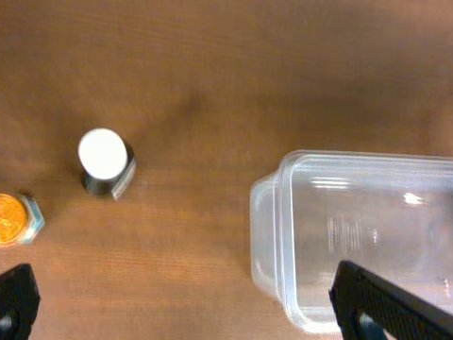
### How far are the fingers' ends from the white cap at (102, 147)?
13.1 centimeters

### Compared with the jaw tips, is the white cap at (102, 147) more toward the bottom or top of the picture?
top

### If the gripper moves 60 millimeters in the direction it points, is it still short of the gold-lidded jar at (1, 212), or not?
yes

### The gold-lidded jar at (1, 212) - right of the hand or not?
no

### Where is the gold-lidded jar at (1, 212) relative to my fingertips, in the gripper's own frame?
left by 14.6 centimeters; down by 6.3 centimeters; forward by 12.9 centimeters

